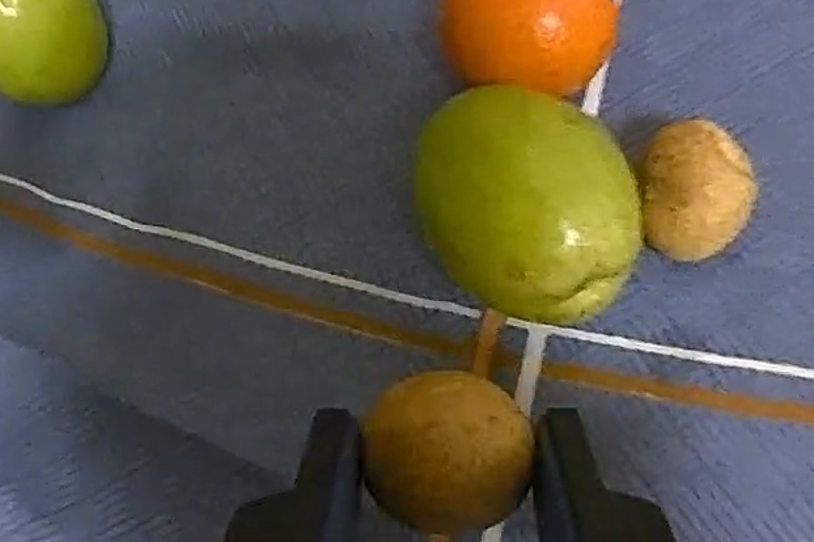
(1) With a gradient filter shading the lower part of the frame, which of the orange seen at [531, 3] or the green fruit seen at [524, 193] receives heavier shading?
Solution: the green fruit
(2) Would the orange seen at [531, 3] survive a crop that discards the left half of the image?
Solution: yes
